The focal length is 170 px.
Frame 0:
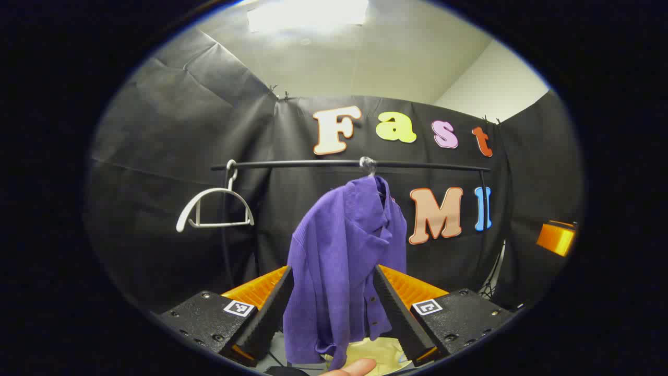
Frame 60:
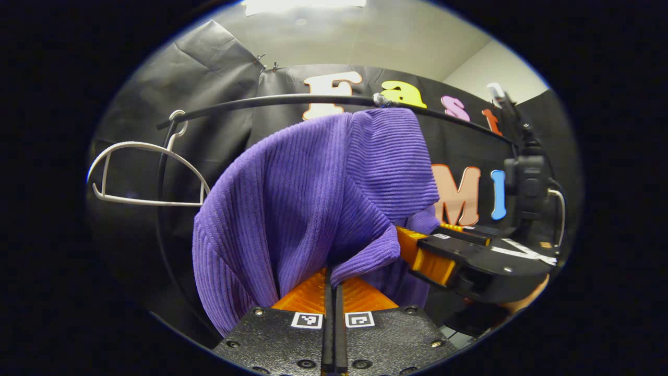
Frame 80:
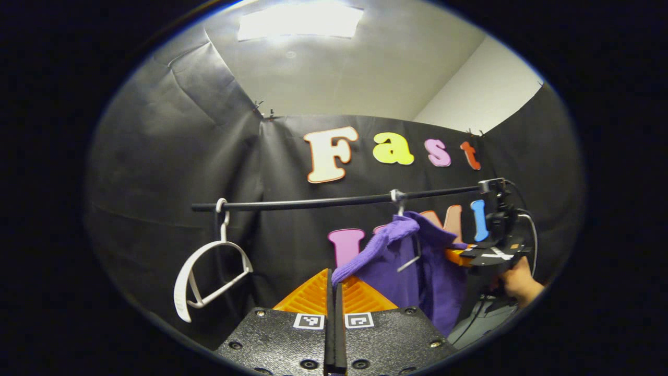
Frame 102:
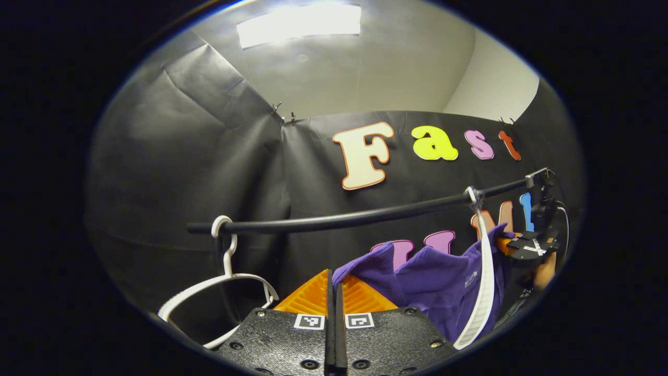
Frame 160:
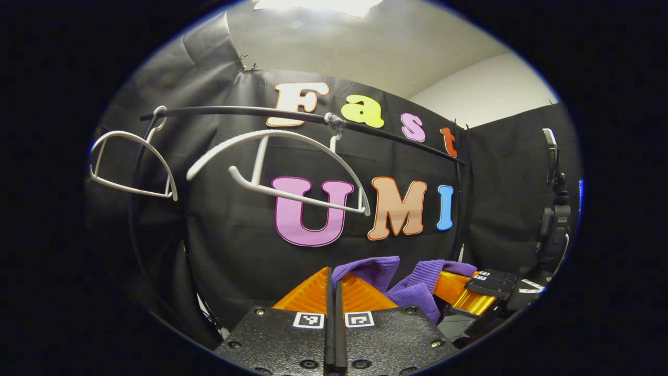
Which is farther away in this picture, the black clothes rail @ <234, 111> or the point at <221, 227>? the point at <221, 227>
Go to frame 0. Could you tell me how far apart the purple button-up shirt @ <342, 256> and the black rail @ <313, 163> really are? 25.2 centimetres
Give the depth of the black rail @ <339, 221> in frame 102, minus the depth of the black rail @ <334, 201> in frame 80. -13.3 centimetres
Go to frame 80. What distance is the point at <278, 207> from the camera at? 27.8 centimetres
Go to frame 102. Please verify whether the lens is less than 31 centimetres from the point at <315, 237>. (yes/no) no
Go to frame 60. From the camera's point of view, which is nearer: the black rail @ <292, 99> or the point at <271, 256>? the point at <271, 256>
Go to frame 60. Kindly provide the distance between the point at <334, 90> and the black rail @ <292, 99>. 56.7 centimetres
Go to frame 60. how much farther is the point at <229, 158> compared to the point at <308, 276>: 36.8 centimetres
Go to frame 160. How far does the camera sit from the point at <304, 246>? 58.3 centimetres
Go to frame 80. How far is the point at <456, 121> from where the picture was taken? 140.8 centimetres
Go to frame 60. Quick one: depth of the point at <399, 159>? 11.9 centimetres
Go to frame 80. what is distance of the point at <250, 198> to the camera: 57.1 centimetres
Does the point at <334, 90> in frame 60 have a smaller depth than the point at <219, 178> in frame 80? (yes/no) no
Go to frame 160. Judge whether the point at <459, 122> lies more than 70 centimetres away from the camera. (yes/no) yes
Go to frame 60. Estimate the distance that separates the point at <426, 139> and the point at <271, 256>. 70.7 centimetres
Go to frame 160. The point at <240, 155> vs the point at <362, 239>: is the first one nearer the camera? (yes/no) yes
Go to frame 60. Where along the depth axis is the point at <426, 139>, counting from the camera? 58.4 centimetres
